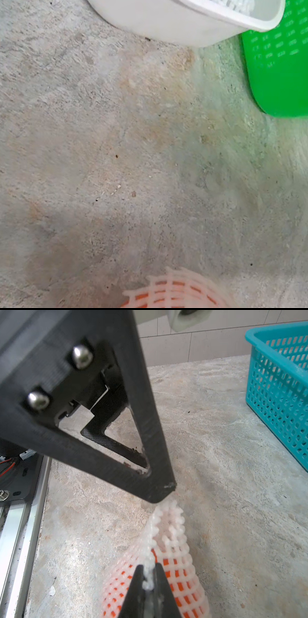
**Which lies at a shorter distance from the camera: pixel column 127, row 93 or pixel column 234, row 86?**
pixel column 127, row 93

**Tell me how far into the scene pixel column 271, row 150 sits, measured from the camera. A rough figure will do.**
about 360 mm

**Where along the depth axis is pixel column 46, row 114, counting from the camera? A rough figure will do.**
about 202 mm

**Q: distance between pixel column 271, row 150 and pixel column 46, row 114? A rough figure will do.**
about 232 mm

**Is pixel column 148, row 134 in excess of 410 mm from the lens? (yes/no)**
no

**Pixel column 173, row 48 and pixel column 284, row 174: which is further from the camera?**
pixel column 284, row 174

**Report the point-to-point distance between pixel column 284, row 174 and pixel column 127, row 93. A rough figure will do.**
about 196 mm

